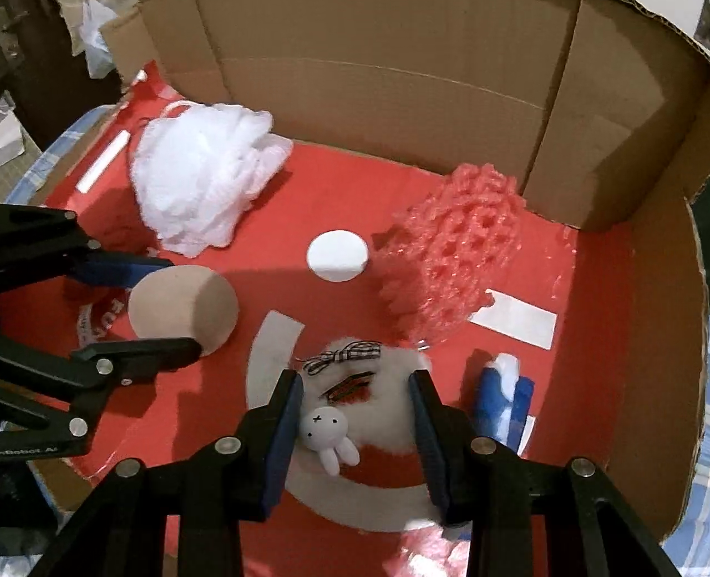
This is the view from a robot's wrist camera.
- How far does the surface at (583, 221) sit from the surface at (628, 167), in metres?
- Around 0.049 metres
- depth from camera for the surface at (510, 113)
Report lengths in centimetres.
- Around 14.1 centimetres
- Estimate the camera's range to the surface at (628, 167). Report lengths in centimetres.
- Around 12.4 centimetres
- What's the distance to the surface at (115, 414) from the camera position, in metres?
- Around 0.145 metres
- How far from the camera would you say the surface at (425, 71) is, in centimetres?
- Around 14.4 centimetres
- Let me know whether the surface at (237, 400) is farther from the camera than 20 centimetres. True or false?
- False
